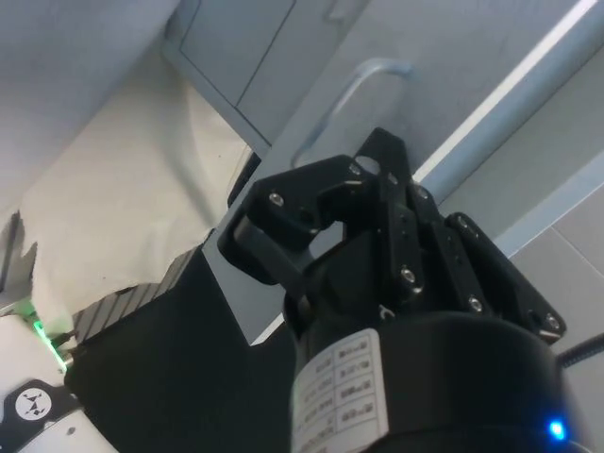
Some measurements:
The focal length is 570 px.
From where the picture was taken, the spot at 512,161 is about 40.9 centimetres away.
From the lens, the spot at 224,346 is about 118.3 centimetres away.
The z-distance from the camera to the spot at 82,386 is 104.2 centimetres.
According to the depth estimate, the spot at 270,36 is 47.4 centimetres from the camera.
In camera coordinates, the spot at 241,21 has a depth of 48.6 centimetres.
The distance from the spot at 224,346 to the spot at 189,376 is 9.1 centimetres.
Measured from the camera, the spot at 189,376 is 113.7 centimetres away.
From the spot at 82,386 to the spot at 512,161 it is 89.6 centimetres.
